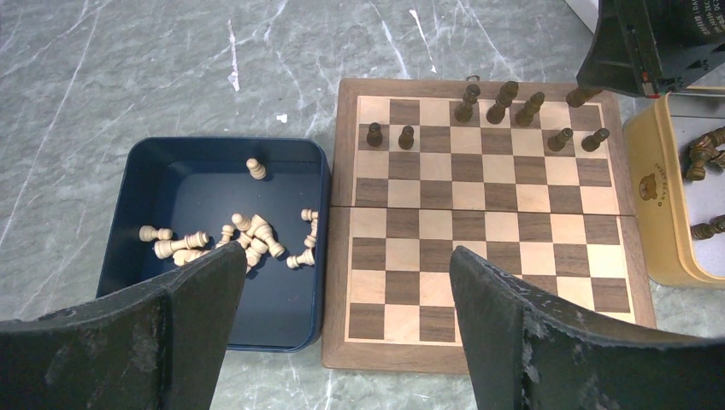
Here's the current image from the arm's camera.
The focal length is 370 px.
depth at the blue tray near (171, 184) (mm):
388
the yellow tray near (651, 213) depth (mm):
345
distance between the yellow tray near (651, 213) and the blue tray near (171, 184) (mm):
478
